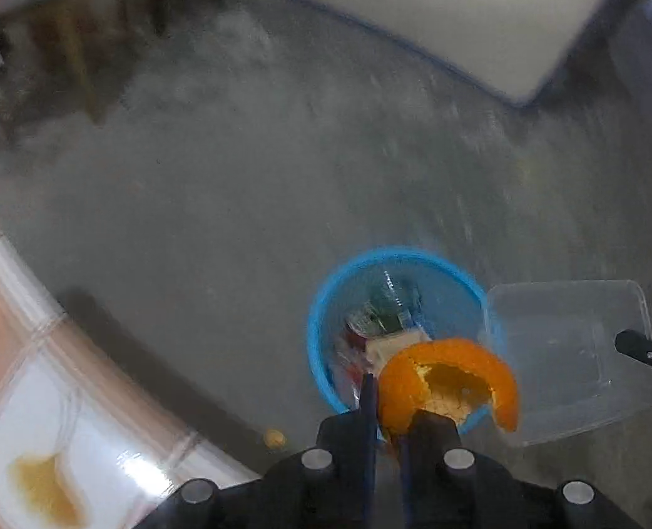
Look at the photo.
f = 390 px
**Looking at this photo, what's the depth of the surface at <330, 272> in centimetres? Round it.**
72 cm

**Which is more close to camera, the surface at <241, 242> or the surface at <348, 351>?**
the surface at <348, 351>

**how far away is the surface at <384, 239> from the camera in this shot
Use centimetres. Round it.**
76 cm

**In this picture, how far from the camera is the surface at <432, 324> in centimetres? Round it.**
53 cm

**Give me the direct distance from the surface at <552, 479> to the surface at <432, 324>. Use centimetres. Round it.**
45 cm

**Depth to the surface at <517, 151>, please. Use centimetres. Round it.**
95 cm

**How far is the surface at <552, 479> from where the picture was taken in centimetres? Round it.**
58 cm

